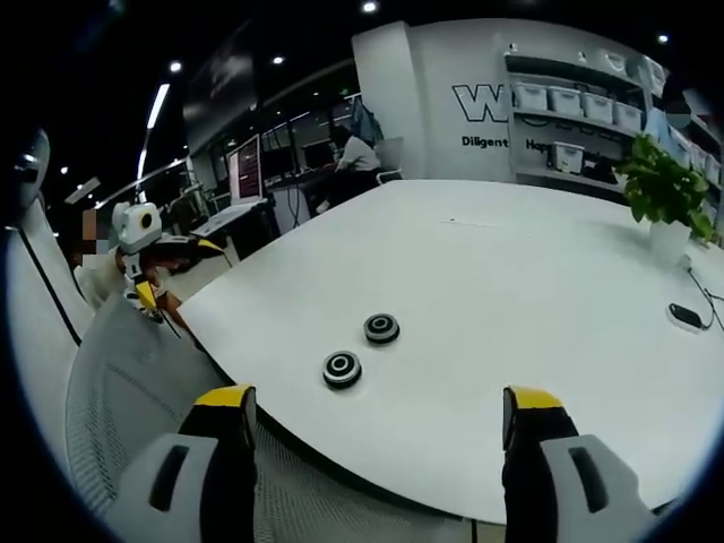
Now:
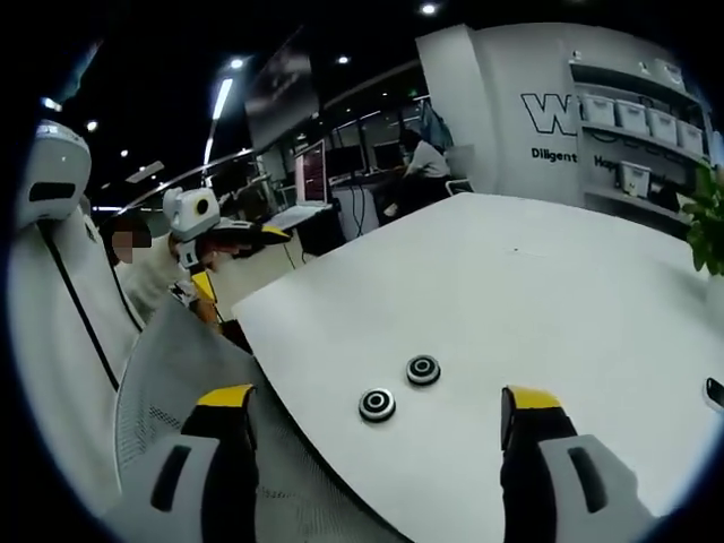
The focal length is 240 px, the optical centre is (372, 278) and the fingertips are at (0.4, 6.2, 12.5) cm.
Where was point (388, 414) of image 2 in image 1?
[354, 377]
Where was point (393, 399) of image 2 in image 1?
[357, 361]
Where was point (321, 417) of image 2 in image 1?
[284, 393]
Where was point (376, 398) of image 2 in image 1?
[339, 361]
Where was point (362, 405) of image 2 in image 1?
[326, 370]
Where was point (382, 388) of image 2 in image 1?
[345, 350]
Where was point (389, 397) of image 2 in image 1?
[353, 359]
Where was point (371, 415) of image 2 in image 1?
[336, 380]
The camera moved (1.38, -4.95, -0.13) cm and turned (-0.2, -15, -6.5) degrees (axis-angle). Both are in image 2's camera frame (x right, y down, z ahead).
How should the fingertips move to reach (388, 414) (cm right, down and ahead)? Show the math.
Same point in image 1: (354, 377)
Lens distortion: too large to triangulate
Estimated depth ≈ 23.9 cm
Right of the camera ≈ 1.7 cm
Down from the camera ≈ 15.5 cm
From the fingertips = (right, down, depth) − fingertips = (1.7, 15.5, 23.9) − (0.4, 6.2, 12.5) = (1.3, 9.3, 11.4) cm
Would closing now pinch that exact spot? no
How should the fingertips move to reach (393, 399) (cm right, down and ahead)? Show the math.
Same point in image 1: (357, 361)
Lens distortion: too large to triangulate
Estimated depth ≈ 24.9 cm
Right of the camera ≈ 2.3 cm
Down from the camera ≈ 14.0 cm
From the fingertips = (right, down, depth) − fingertips = (2.3, 14.0, 24.9) − (0.4, 6.2, 12.5) = (1.9, 7.8, 12.4) cm
Would closing now pinch that exact spot? no
